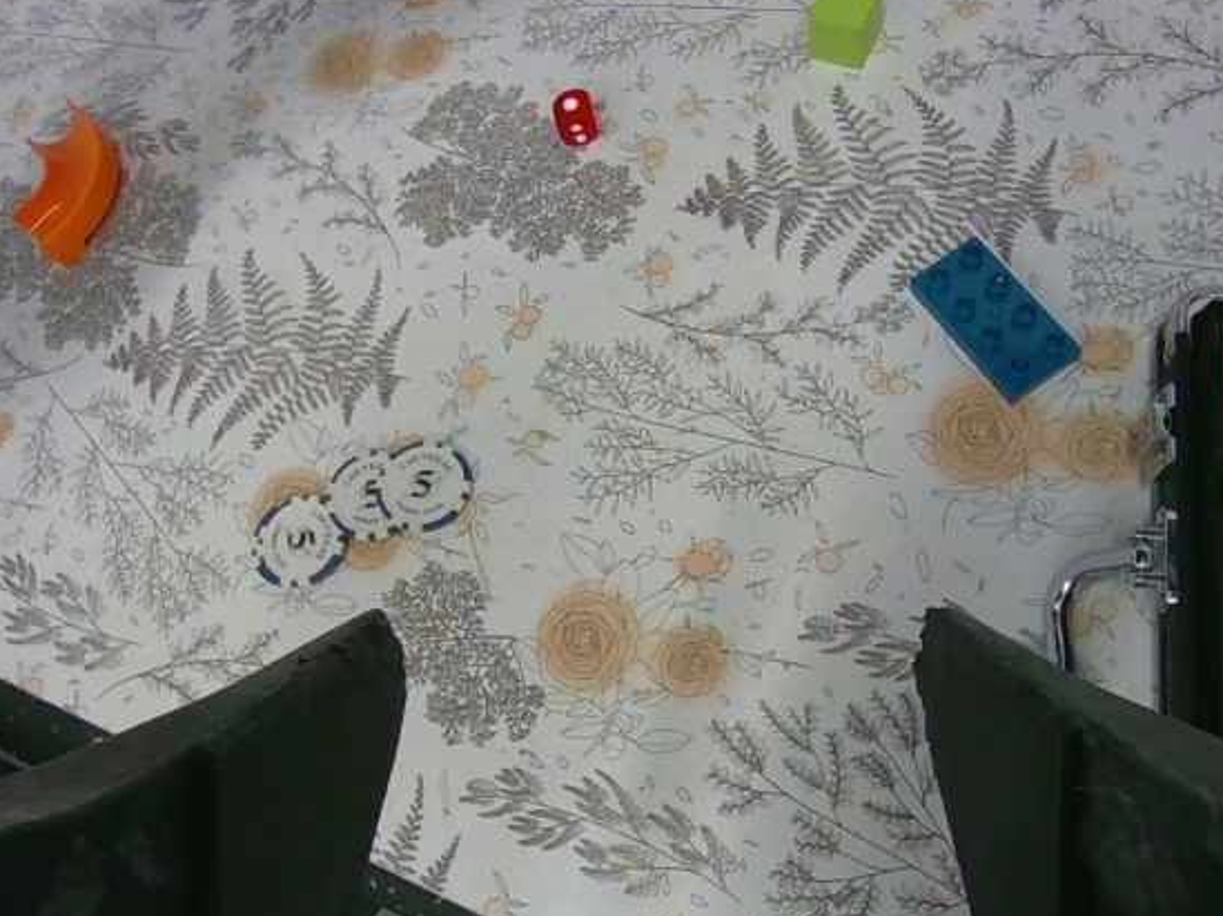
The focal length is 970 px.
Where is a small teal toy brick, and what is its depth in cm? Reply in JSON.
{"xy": [1005, 333], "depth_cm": 36.8}
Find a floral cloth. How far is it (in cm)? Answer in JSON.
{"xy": [14, 433], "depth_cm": 46.2}
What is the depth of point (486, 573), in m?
0.392
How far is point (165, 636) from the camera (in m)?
0.413
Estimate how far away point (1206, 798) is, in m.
0.075
